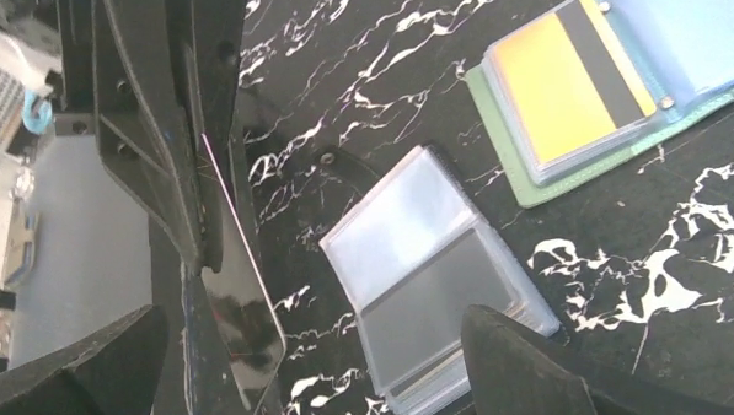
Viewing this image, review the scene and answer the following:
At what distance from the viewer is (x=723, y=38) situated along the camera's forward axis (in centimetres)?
25.4

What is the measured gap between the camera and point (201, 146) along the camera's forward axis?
0.630 ft

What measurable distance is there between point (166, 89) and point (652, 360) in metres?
0.225

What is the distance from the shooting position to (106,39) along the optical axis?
194 mm

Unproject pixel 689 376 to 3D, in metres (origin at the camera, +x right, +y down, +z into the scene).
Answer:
(0.130, 0.069, 0.222)

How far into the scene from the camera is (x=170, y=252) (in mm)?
513

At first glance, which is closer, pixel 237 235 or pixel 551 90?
pixel 237 235

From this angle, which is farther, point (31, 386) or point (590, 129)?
point (590, 129)

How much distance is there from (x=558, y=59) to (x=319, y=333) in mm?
218

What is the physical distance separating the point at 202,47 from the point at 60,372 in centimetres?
13.6

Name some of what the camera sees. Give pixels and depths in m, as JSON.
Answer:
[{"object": "thin black-grey credit card", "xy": [244, 310], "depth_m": 0.187}, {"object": "grey-green card holder", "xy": [573, 95], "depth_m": 0.282}, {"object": "blue card", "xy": [721, 3], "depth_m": 0.261}]

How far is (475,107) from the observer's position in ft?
1.115

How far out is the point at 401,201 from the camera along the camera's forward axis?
12.95 inches

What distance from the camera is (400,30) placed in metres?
0.410

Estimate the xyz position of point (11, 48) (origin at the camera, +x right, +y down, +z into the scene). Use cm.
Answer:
(-28.8, -12.9, 41.5)

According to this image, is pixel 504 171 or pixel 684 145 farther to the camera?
pixel 504 171

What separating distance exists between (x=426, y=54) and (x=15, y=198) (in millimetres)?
826

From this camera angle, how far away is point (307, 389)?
1.127ft
